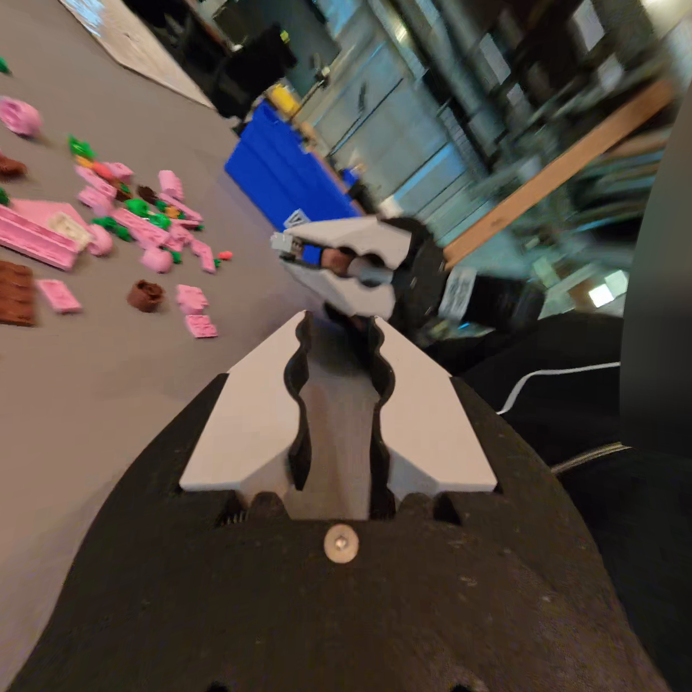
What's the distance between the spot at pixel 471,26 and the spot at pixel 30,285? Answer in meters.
5.172
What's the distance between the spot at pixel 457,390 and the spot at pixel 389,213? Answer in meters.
2.808
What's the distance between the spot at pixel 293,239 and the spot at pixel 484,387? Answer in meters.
0.248
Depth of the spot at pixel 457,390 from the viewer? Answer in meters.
0.089
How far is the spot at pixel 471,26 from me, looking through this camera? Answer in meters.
3.380
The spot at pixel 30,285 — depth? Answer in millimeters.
125
